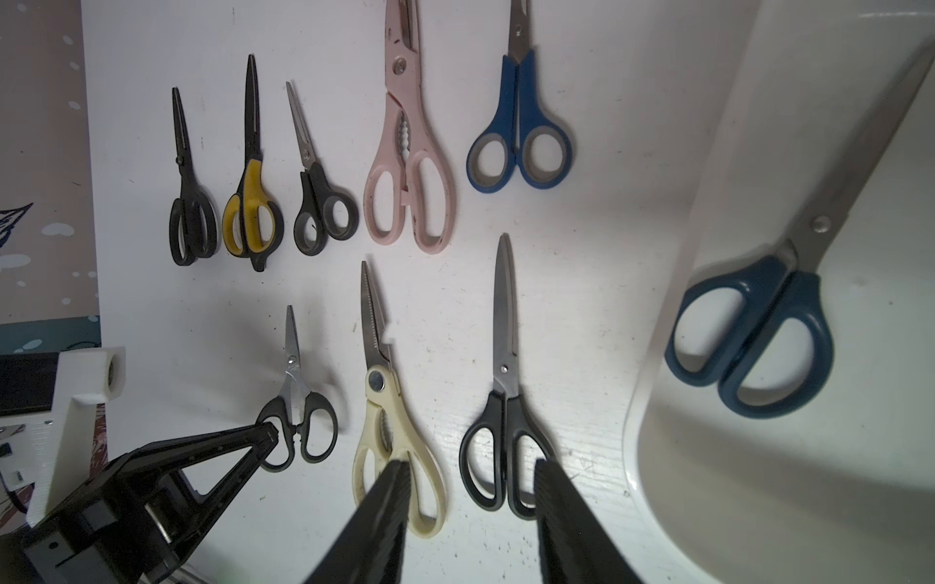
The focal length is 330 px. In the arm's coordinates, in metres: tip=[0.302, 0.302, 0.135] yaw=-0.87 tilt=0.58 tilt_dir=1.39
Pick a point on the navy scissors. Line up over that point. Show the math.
Navy scissors: pixel (777, 284)
Spot straight below the gripper: (543, 370)
Offset right in the picture ≈ 0.111 m
Offset up in the picture ≈ 0.052 m
Picture right, in the arm's axes = (cos(yaw), sin(yaw)) = (cos(-0.87), sin(-0.87)) = (0.645, -0.764)
Picture up, in the arm's axes = (-sin(yaw), cos(yaw)) = (0.764, 0.645)
Move = offset right × picture right + offset up × picture up = 0.111 × (0.645, -0.764) + 0.052 × (0.764, 0.645) = (0.111, -0.051) m
Goal = tip + move = (0.302, 0.302) + (0.111, -0.051) = (0.413, 0.251) m
Distance to move = √(0.111² + (-0.051)²) = 0.122 m
Lined up already (within 0.02 m)? 0.122 ≥ 0.02, so no
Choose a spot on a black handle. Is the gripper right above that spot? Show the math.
Black handle: pixel (316, 402)
Spot straight below the gripper: (543, 370)
Offset right in the picture ≈ -0.188 m
Offset up in the picture ≈ -0.043 m
Picture right, in the arm's axes = (cos(yaw), sin(yaw)) = (cos(-0.87), sin(-0.87)) = (0.645, -0.764)
Picture up, in the arm's axes = (-sin(yaw), cos(yaw)) = (0.764, 0.645)
Move = offset right × picture right + offset up × picture up = -0.188 × (0.645, -0.764) + (-0.043) × (0.764, 0.645) = (-0.154, 0.116) m
Goal = tip + move = (0.302, 0.302) + (-0.154, 0.116) = (0.148, 0.418) m
Distance to move = √((-0.154)² + 0.116²) = 0.193 m
Lined up (within 0.02 m)? 0.193 ≥ 0.02, so no
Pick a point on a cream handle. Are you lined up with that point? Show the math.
Cream handle: pixel (384, 400)
Spot straight below the gripper: (543, 370)
Offset right in the picture ≈ -0.116 m
Offset up in the picture ≈ -0.030 m
Picture right, in the arm's axes = (cos(yaw), sin(yaw)) = (cos(-0.87), sin(-0.87)) = (0.645, -0.764)
Picture up, in the arm's axes = (-sin(yaw), cos(yaw)) = (0.764, 0.645)
Move = offset right × picture right + offset up × picture up = -0.116 × (0.645, -0.764) + (-0.030) × (0.764, 0.645) = (-0.098, 0.069) m
Goal = tip + move = (0.302, 0.302) + (-0.098, 0.069) = (0.204, 0.371) m
Distance to move = √((-0.098)² + 0.069²) = 0.120 m
Lined up (within 0.02 m)? 0.120 ≥ 0.02, so no
